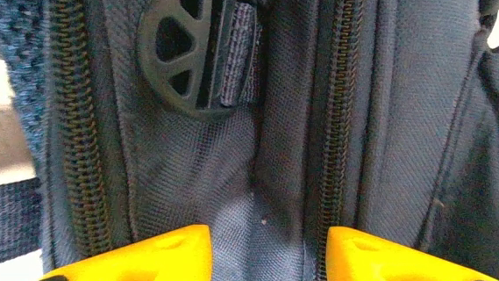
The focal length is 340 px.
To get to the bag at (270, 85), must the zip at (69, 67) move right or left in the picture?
Right.
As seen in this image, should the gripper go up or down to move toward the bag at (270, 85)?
Up.
